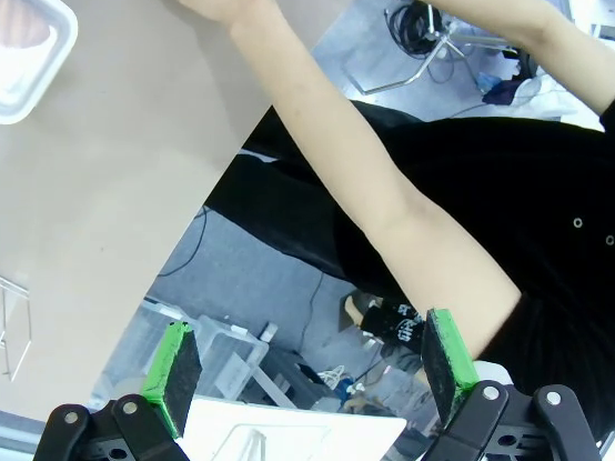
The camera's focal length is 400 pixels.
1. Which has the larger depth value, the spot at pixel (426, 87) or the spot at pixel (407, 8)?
the spot at pixel (426, 87)
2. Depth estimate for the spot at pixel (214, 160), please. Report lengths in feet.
1.8 feet
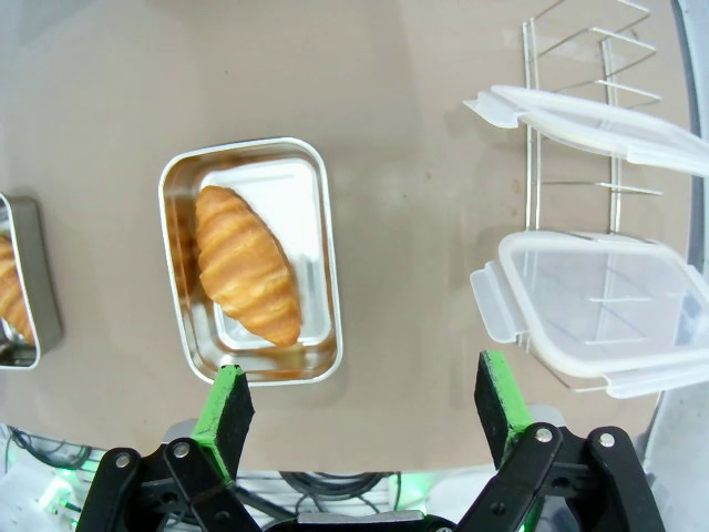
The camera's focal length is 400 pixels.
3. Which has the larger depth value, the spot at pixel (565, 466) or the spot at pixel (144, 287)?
the spot at pixel (144, 287)
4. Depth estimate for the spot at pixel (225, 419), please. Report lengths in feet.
0.3 feet
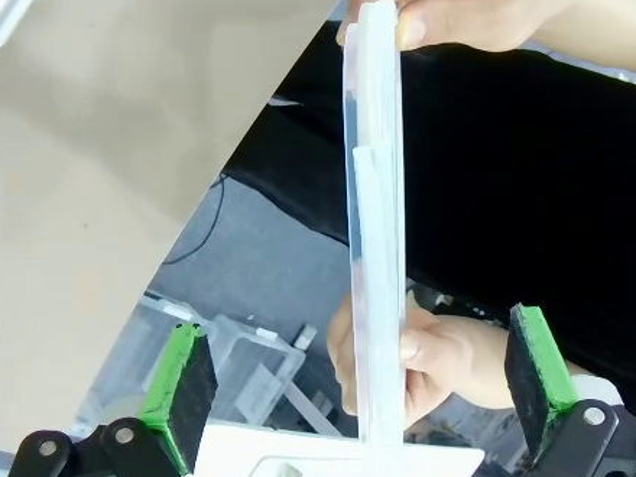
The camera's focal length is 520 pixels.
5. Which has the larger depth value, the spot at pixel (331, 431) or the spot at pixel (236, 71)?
the spot at pixel (331, 431)
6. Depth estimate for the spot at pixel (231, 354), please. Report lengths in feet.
6.3 feet
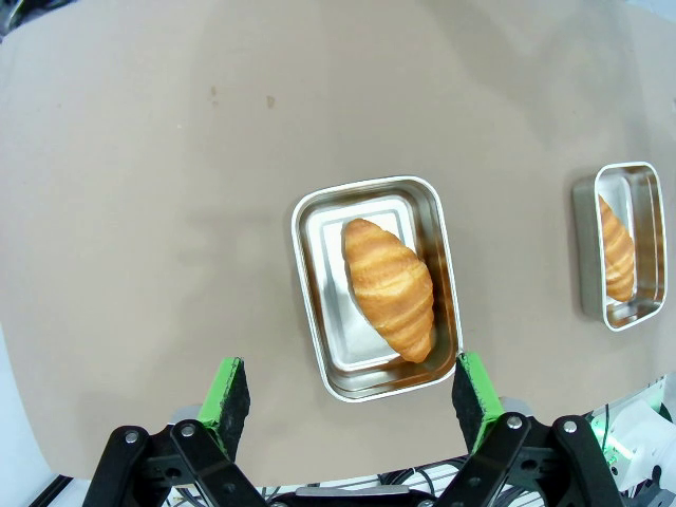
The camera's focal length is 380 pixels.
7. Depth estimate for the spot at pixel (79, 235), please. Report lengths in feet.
1.1 feet
